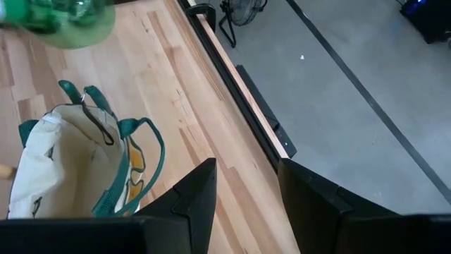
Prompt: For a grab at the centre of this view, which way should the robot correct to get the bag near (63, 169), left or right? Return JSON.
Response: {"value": "left"}

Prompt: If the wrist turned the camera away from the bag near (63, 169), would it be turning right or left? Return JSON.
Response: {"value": "right"}

